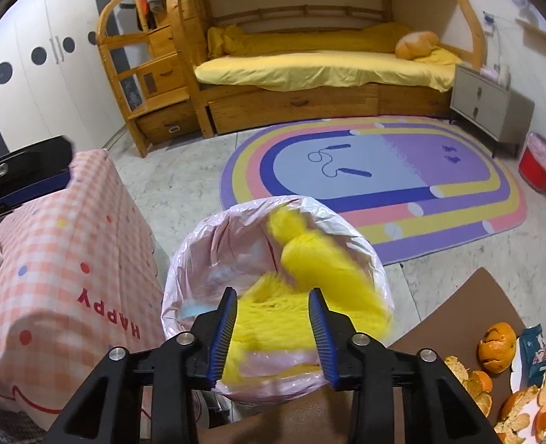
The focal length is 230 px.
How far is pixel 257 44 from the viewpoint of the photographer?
5.184ft

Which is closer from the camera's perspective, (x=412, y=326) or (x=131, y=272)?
(x=131, y=272)

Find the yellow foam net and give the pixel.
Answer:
(318, 276)

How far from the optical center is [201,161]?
1033 millimetres

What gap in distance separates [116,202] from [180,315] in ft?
0.953

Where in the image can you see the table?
(62,253)

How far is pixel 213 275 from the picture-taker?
0.334 metres

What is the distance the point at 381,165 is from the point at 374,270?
2.347ft

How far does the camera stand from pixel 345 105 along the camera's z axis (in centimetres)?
111.7

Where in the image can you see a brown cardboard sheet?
(469, 306)

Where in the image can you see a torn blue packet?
(537,351)

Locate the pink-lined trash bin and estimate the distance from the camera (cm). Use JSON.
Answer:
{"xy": [367, 245], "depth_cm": 26.9}

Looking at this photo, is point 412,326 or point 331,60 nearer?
point 412,326

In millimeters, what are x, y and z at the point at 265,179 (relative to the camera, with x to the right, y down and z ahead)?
(-26, -157, 851)

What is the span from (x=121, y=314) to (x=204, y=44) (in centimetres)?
191.0

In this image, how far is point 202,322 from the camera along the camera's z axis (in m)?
0.084

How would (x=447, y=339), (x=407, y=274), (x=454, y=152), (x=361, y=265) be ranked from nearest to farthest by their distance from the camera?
(x=447, y=339) → (x=361, y=265) → (x=407, y=274) → (x=454, y=152)

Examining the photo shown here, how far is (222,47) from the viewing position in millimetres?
1459

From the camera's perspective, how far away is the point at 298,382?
0.556 ft

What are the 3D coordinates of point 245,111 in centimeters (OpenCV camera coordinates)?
(-14.5, -58.0, 112.3)

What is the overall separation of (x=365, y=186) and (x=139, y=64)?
2.676 meters

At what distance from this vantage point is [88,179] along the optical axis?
316mm
